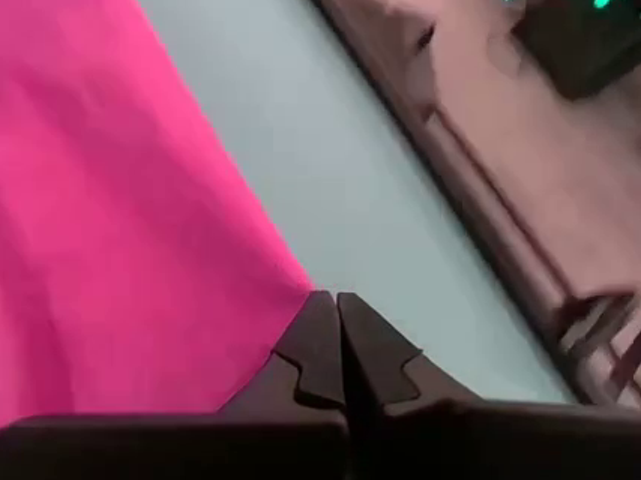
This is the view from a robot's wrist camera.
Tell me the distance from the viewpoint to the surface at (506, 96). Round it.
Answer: Depth: 85 in.
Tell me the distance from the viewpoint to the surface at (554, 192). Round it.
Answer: Depth: 78 in.
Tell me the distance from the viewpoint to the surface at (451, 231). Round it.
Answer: Depth: 15 in.
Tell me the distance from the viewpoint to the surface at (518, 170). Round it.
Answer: Depth: 76 in.
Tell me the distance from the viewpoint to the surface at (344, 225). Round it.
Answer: Depth: 13 in.
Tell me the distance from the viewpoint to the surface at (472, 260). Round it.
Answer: Depth: 15 in.
